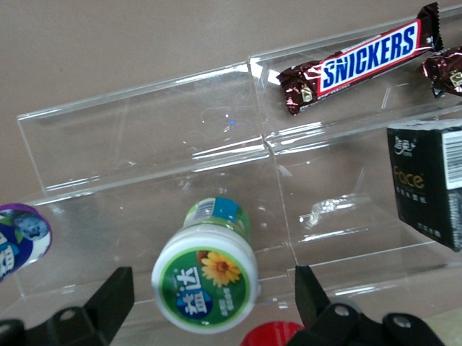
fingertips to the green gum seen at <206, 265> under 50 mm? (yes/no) yes
